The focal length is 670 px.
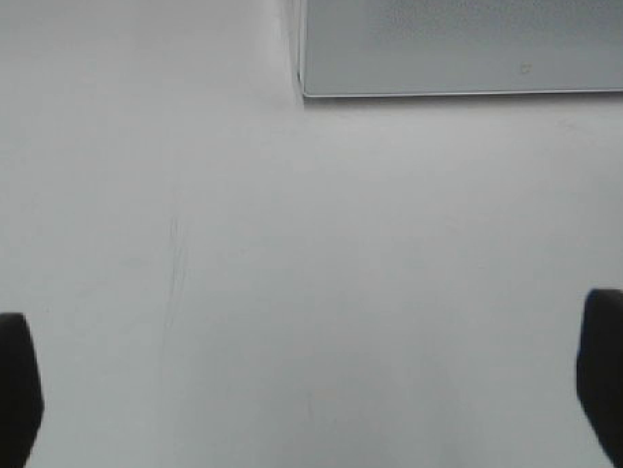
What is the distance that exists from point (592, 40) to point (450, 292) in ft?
0.782

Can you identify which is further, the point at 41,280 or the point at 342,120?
the point at 342,120

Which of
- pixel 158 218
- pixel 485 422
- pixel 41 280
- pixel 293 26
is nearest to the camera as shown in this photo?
pixel 485 422

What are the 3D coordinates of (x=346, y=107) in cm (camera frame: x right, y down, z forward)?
(2.9, -10.5, 55.1)

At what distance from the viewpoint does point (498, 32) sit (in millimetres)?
502

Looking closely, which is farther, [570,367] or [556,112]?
[556,112]

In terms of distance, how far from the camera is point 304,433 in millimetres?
381

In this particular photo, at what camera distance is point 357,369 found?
15.96 inches

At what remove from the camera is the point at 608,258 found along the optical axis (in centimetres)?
46.1

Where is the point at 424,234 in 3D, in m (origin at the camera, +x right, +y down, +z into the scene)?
(0.079, 0.000, 0.469)

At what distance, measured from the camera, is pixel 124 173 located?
498mm

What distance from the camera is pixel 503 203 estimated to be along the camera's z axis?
1.604 feet

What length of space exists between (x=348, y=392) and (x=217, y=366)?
78mm

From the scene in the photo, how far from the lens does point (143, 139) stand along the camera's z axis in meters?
0.521

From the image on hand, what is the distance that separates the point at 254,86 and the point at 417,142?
14.8 cm

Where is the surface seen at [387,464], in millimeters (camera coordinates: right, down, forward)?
(41, 122, 371)

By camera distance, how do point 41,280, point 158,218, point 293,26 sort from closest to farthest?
point 41,280 < point 158,218 < point 293,26

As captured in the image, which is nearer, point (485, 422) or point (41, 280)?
point (485, 422)

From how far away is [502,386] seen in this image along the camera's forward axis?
0.401 meters

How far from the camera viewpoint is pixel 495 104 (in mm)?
557

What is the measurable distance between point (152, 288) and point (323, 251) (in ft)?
0.378

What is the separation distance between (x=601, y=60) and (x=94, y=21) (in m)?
0.445

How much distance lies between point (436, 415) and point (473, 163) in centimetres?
20.7
